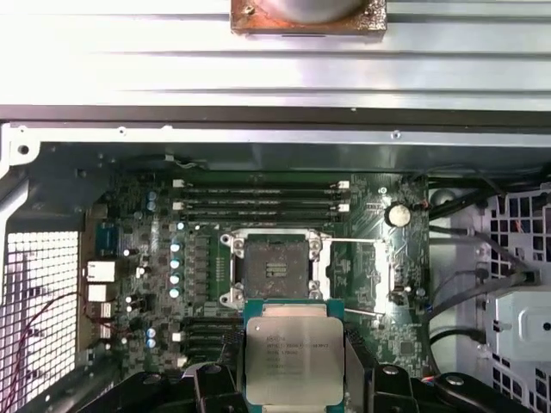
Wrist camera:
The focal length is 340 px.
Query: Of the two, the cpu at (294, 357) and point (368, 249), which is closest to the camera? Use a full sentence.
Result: Checking the cpu at (294, 357) against point (368, 249), the one with less depth is the cpu at (294, 357).
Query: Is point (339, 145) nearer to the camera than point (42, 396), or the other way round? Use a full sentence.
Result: In the depth comparison of point (42, 396) and point (339, 145), the closer one is point (339, 145).
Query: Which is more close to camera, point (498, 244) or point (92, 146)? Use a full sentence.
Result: Between point (498, 244) and point (92, 146), the one that comes first in depth is point (92, 146).
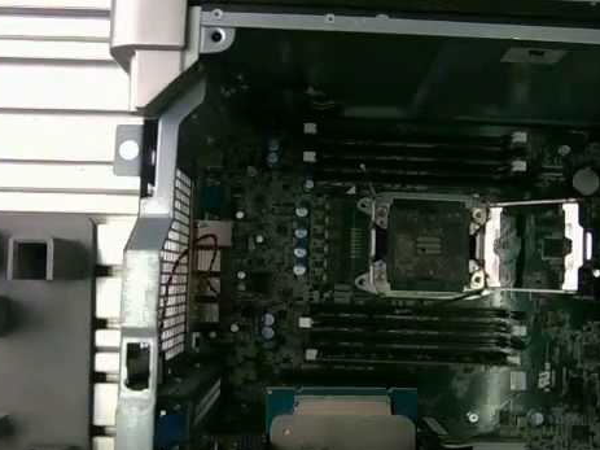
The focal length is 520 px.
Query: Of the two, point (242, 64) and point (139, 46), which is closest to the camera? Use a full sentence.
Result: Checking point (242, 64) against point (139, 46), the one with less depth is point (139, 46).
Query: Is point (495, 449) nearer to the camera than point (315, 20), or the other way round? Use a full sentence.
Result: In the depth comparison of point (315, 20) and point (495, 449), the closer one is point (315, 20).
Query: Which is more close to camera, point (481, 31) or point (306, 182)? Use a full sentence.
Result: Between point (481, 31) and point (306, 182), the one that comes first in depth is point (481, 31).
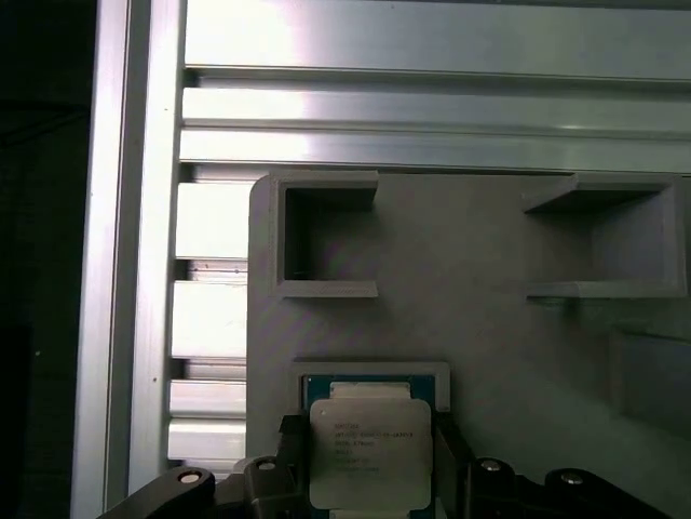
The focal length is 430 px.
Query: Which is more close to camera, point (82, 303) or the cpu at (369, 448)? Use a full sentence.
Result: Between point (82, 303) and the cpu at (369, 448), the one that comes first in depth is the cpu at (369, 448).
